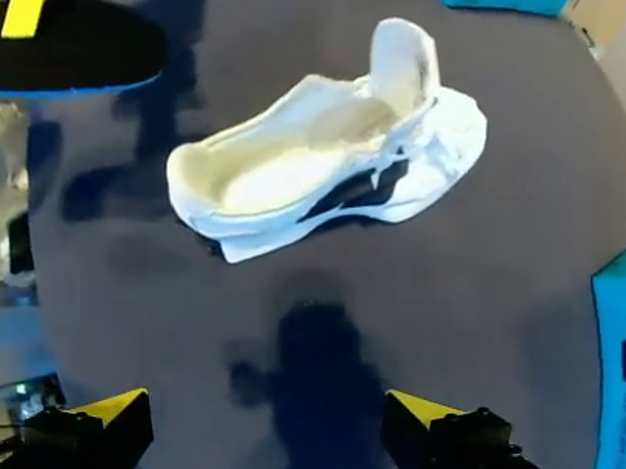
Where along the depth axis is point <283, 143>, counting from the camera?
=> 25.9 cm
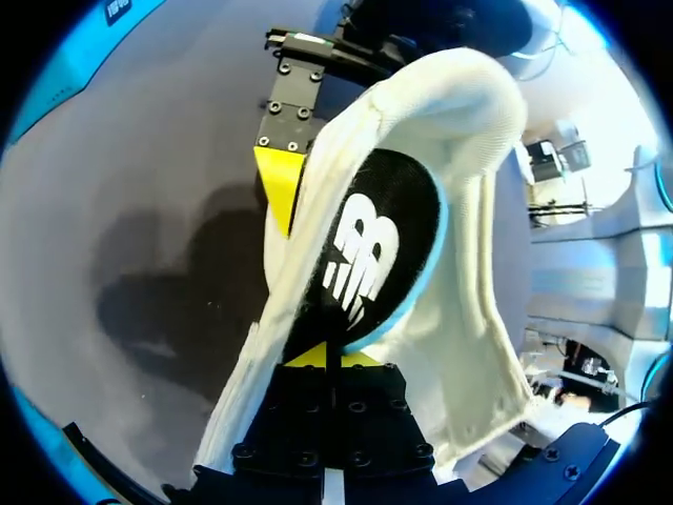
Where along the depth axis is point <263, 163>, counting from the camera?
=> 7.7 cm
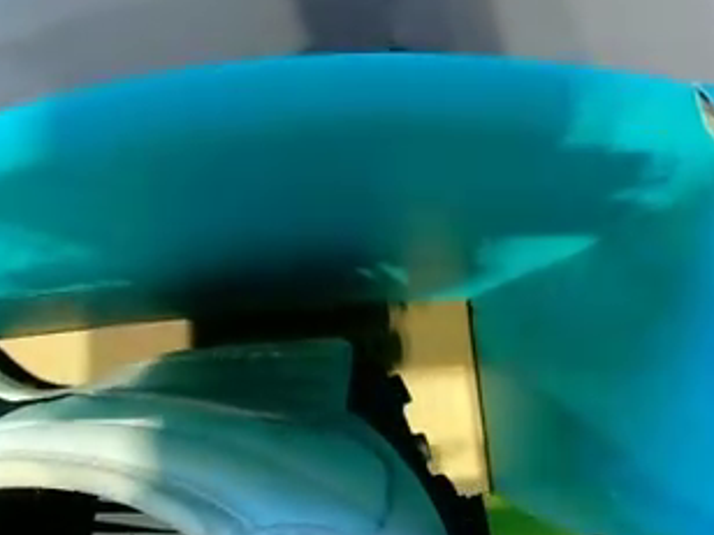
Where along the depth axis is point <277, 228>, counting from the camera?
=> 7.9 cm
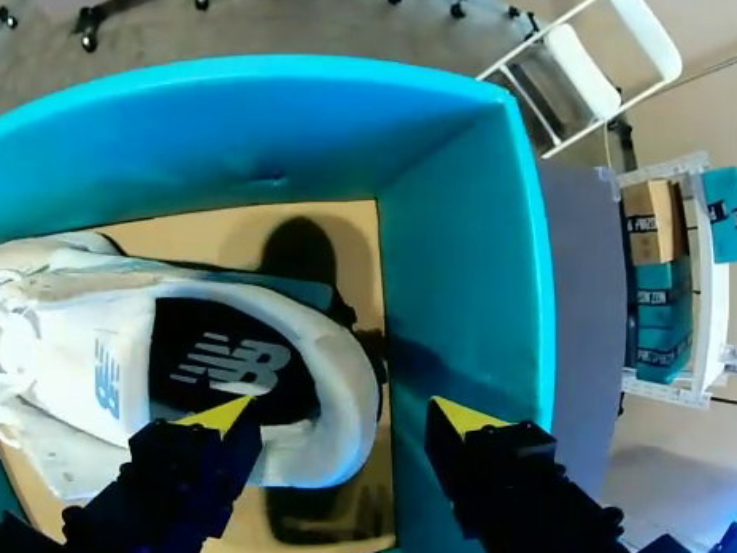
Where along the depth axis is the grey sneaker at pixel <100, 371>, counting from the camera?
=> 8.7 cm
